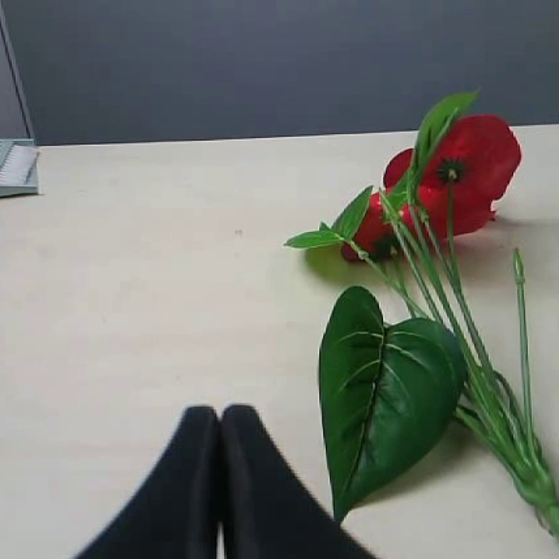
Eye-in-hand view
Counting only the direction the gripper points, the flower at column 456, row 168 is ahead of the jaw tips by 34 cm.
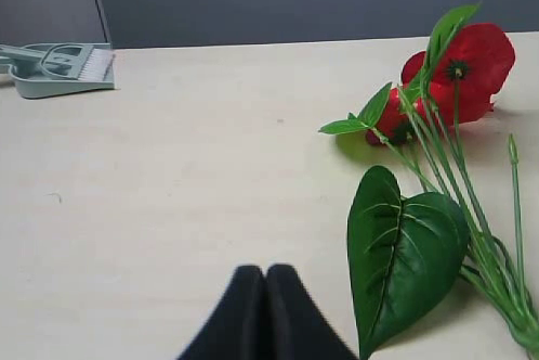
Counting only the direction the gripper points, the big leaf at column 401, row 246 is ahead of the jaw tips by 18 cm.
